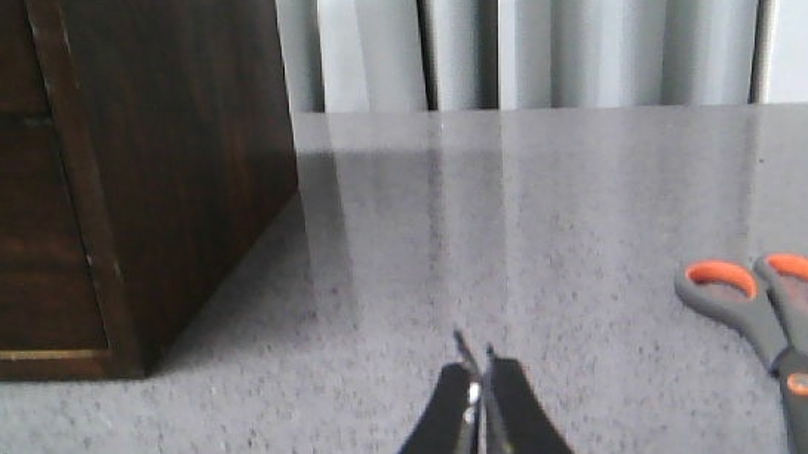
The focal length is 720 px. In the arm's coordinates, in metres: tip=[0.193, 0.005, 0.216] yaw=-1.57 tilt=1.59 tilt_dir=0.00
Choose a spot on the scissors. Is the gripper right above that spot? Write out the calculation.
Scissors: pixel (792, 336)
Spot straight below the gripper: below the picture
Offset right in the picture ~ 0.127 m
Offset up in the picture ~ 0.174 m
Picture right, in the arm's axes = (cos(yaw), sin(yaw)) = (cos(-1.57), sin(-1.57)) = (0.001, -1.000)
Picture up, in the arm's axes = (-sin(yaw), cos(yaw)) = (1.000, 0.001)
Move = offset right * picture right + offset up * picture up = 0.127 * (0.001, -1.000) + 0.174 * (1.000, 0.001) = (0.174, -0.127) m
Target = tip + move = (0.193, 0.005) + (0.174, -0.127) = (0.367, -0.122) m
Distance to move = sqrt(0.174**2 + (-0.127)**2) = 0.215 m
Lined up (within 0.02 m)? 0.215 >= 0.02, so no
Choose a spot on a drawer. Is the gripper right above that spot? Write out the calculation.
Drawer: pixel (48, 297)
Spot straight below the gripper: below the picture
Offset right in the picture ~ -0.180 m
Offset up in the picture ~ 0.172 m
Picture right, in the arm's axes = (cos(yaw), sin(yaw)) = (cos(-1.57), sin(-1.57)) = (0.001, -1.000)
Picture up, in the arm's axes = (-sin(yaw), cos(yaw)) = (1.000, 0.001)
Move = offset right * picture right + offset up * picture up = -0.180 * (0.001, -1.000) + 0.172 * (1.000, 0.001) = (0.172, 0.180) m
Target = tip + move = (0.193, 0.005) + (0.172, 0.180) = (0.365, 0.185) m
Distance to move = sqrt(0.172**2 + 0.180**2) = 0.249 m
Lined up (within 0.02 m)? 0.249 >= 0.02, so no
